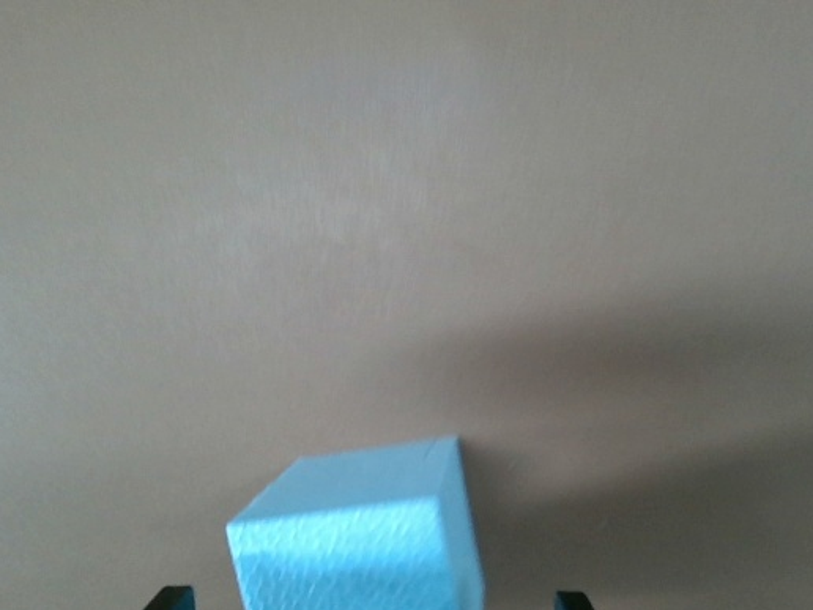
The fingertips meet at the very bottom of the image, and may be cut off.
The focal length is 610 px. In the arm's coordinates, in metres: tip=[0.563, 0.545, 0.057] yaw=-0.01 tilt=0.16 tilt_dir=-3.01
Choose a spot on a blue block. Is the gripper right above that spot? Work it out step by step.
Blue block: at (355, 555)
Going straight down, the gripper lands at: (379, 602)
Error right in the image: about -0.002 m
Error up in the image: about 0.020 m
Image right, in the arm's axes = (cos(yaw), sin(yaw)) = (cos(-0.01), sin(-0.01)) = (1.000, -0.010)
Image up, in the arm's axes = (-sin(yaw), cos(yaw)) = (0.010, 1.000)
Move = error right * image right + error up * image up = -0.002 * (1.000, -0.010) + 0.020 * (0.010, 1.000) = (-0.002, 0.020) m
Target = tip + move = (0.563, 0.545) + (-0.002, 0.020) = (0.561, 0.565) m
Distance to move = sqrt((-0.002)^2 + 0.020^2) = 0.02010 m
Lined up (within 0.02 m)? 0.02010 >= 0.02, so no
